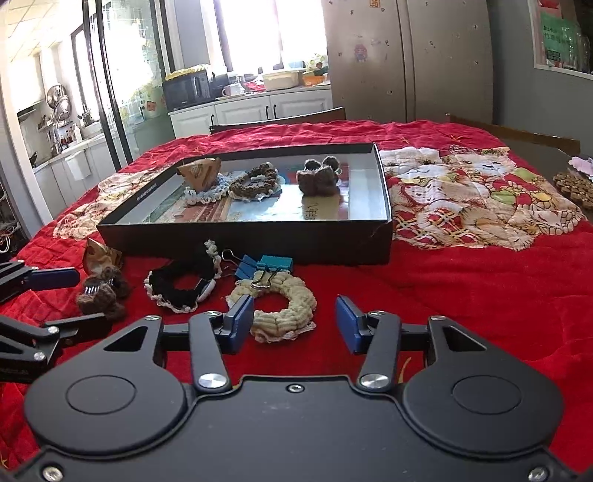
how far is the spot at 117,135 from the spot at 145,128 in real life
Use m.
About 0.327 metres.
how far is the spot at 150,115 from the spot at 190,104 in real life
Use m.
About 0.381 metres.
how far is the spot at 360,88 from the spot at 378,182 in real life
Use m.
About 1.216 metres.
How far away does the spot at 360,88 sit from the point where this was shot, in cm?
The spot at 360,88 sits about 127.5 centimetres away.
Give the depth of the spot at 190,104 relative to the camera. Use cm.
It's roughly 192.7 centimetres from the lens.
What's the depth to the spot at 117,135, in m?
It's 1.644 metres away.
